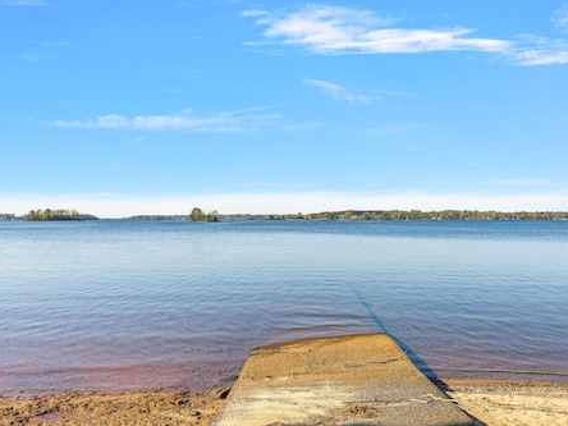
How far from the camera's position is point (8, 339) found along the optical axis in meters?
14.2

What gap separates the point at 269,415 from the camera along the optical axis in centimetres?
759

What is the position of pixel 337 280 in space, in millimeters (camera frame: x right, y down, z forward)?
(3078, 3982, 26918)

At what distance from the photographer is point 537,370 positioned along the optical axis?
11502 millimetres

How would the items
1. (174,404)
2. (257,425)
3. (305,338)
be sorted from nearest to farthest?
1. (257,425)
2. (174,404)
3. (305,338)

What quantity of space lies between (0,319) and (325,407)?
564 inches

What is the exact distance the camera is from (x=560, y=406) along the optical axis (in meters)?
8.69

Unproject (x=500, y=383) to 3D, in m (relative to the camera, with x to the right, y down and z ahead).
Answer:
(4.91, 3.87, 10.46)

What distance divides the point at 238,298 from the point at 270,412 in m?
13.5

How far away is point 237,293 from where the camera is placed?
22433mm

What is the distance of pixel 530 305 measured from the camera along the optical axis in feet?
62.8

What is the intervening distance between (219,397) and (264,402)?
1.58m

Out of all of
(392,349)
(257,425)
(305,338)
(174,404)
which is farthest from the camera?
(305,338)

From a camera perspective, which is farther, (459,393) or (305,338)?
(305,338)

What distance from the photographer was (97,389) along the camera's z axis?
1027 centimetres

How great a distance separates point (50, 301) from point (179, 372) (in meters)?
12.0

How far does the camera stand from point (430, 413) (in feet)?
24.1

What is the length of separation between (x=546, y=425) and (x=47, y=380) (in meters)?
10.4

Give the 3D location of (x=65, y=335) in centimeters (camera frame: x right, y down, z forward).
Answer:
(-694, 393, 1472)

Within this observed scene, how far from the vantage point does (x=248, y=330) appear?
15.4 m

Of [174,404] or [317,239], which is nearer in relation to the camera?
[174,404]

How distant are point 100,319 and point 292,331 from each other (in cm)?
721

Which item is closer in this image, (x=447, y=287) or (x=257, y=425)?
(x=257, y=425)
